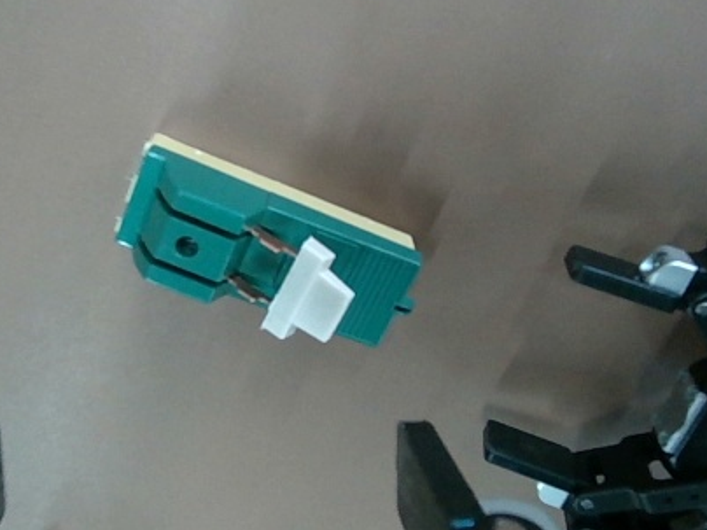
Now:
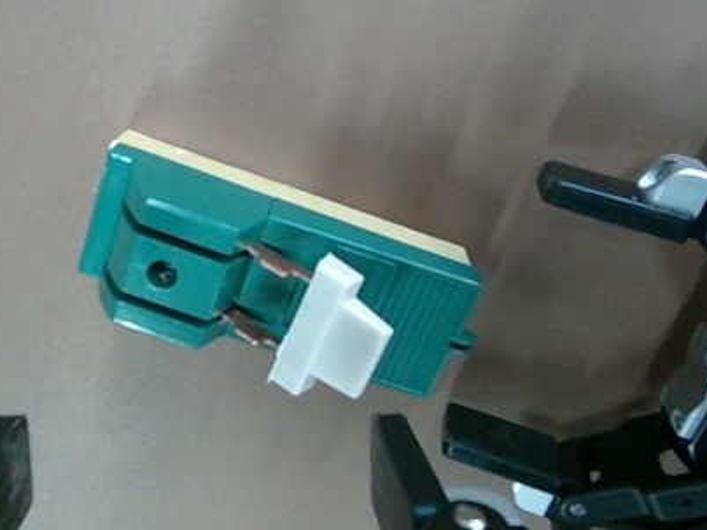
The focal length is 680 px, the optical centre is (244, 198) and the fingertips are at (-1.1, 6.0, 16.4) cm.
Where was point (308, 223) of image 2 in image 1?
[296, 212]
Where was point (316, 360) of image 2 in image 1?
[297, 314]
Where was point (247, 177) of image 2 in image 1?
[251, 175]
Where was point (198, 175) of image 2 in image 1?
[214, 172]
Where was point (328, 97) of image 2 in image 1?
[314, 116]
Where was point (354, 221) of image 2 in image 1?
[329, 212]
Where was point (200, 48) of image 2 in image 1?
[218, 74]
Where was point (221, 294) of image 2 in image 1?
[229, 263]
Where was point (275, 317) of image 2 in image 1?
[266, 282]
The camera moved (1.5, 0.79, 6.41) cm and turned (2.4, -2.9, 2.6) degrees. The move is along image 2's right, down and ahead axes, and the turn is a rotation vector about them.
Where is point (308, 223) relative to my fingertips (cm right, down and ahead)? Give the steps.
Match in image 1: (296, 212)
Lens distortion: small
Without the rotation = (296, 212) rotated by (-2.4, 2.9, -2.6) degrees = (332, 238)
Shift in x = 332 - 308 = 24 px
Pixels from centre = 332 - 244 = 88 px
Depth = (focal length * move right - pixels from centre * move ahead) / shift = (680 * 1.5 - 88 * 6.41) / 24 = (1020 - 564.08) / 24 = 455.92 / 24 = 19.0 cm
Right of the camera = (x - centre x) * depth / focal length = (308 - 244) * 19.0 / 680 = 1.8 cm
Down from the camera = (y - centre y) * depth / focal length = (223 - 198) * 19.0 / 680 = 0.7 cm
From the fingertips = (right, down, depth) - fingertips = (1.8, 0.7, 19.0) - (-1.1, 6.0, 16.4) = (2.9, -5.3, 2.6) cm
Between the fingers? no
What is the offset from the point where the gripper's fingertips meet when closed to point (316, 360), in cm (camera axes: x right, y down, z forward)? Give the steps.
Match in image 1: (297, 314)
Lens distortion: small
Without the rotation = (297, 314) rotated by (-2.4, 2.9, -2.6) degrees = (338, 341)
Shift in x = 338 - 316 = 22 px
Pixels from centre = 338 - 244 = 94 px
Depth = (focal length * move right - pixels from centre * move ahead) / shift = (680 * 1.5 - 94 * 6.41) / 22 = (1020 - 602.54) / 22 = 417.46 / 22 = 19.0 cm
Right of the camera = (x - centre x) * depth / focal length = (316 - 244) * 19.0 / 680 = 2.0 cm
Down from the camera = (y - centre y) * depth / focal length = (360 - 198) * 19.0 / 680 = 4.5 cm
From the fingertips = (right, down, depth) - fingertips = (2.0, 4.5, 19.0) - (-1.1, 6.0, 16.4) = (3.1, -1.5, 2.6) cm
Between the fingers? no
